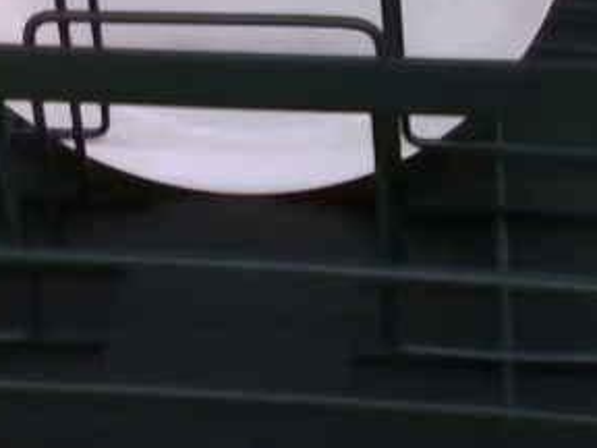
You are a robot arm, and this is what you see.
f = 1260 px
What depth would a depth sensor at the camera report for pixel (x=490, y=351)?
I'd say 32.6 centimeters.
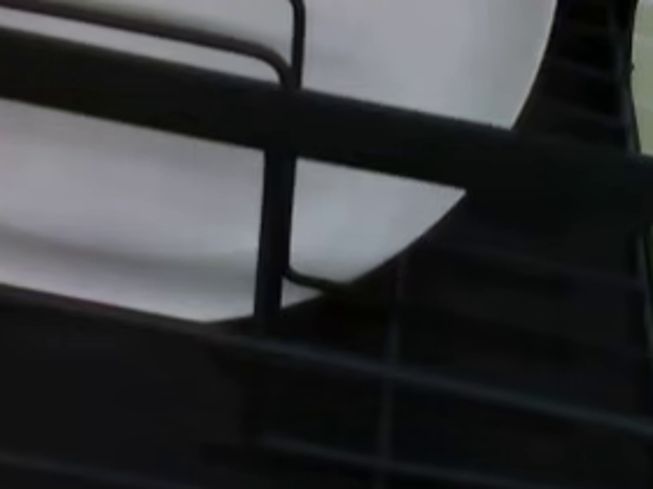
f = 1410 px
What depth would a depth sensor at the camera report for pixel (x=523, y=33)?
I'd say 33.4 centimeters.
